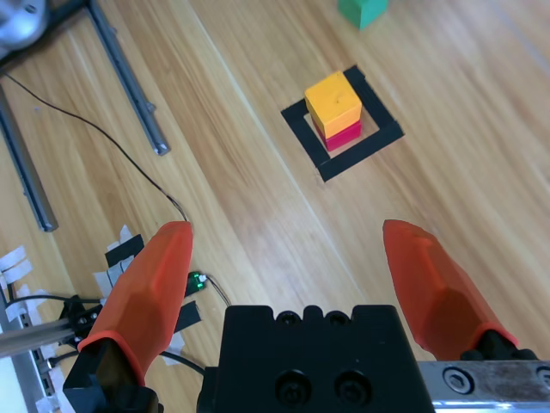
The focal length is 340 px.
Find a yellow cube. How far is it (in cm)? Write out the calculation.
Pixel: (333, 102)
Endpoints: (319, 81), (346, 126)
Apparent size = sqrt((346 - 319)^2 + (126 - 81)^2) = 52 px
Actual size ≈ 5.0 cm
Depth = focal length * actual size / apparent size = 340 * 5.0 / 52 = 32.7 cm
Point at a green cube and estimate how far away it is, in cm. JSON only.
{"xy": [362, 12], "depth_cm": 36.4}
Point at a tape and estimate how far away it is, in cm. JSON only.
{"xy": [18, 254], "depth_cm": 45.6}
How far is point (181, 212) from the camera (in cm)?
40.8
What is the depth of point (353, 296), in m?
0.362
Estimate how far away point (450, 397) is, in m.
0.071
